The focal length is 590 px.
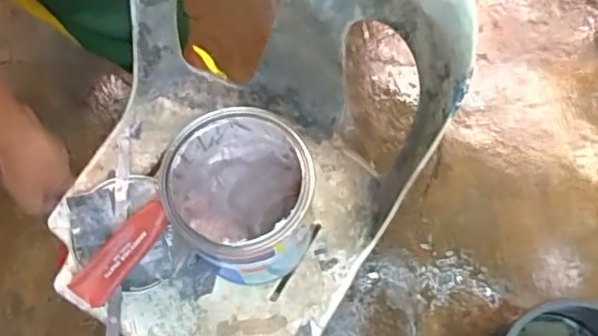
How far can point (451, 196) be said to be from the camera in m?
1.22

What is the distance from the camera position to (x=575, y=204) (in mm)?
1201

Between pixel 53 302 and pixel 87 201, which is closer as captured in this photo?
pixel 87 201

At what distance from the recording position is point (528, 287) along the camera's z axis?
1.16m

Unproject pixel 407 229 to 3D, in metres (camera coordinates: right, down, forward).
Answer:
(0.223, 0.127, 1.211)

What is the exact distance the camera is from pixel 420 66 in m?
0.59

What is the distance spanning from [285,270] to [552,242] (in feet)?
2.15

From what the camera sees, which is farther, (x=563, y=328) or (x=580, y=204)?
(x=580, y=204)

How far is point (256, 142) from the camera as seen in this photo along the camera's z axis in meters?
0.75

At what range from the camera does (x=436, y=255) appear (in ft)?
3.91

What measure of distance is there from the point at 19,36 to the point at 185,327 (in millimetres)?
788

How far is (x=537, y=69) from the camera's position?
130.5 cm

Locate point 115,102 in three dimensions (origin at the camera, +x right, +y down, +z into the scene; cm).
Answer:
(-41.9, -14.9, 134.3)

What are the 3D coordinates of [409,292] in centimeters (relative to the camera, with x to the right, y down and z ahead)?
(22.2, 25.1, 118.4)

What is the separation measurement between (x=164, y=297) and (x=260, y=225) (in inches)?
6.17

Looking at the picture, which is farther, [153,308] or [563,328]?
[563,328]

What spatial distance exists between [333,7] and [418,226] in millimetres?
675

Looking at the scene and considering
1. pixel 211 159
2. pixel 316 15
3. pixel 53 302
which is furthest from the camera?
pixel 53 302

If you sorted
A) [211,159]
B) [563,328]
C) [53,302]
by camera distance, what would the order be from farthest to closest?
[53,302]
[563,328]
[211,159]

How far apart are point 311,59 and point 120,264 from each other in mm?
372

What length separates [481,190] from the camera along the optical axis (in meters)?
1.22

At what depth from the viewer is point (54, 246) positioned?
1.23 m

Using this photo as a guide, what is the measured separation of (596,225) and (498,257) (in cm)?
21.1
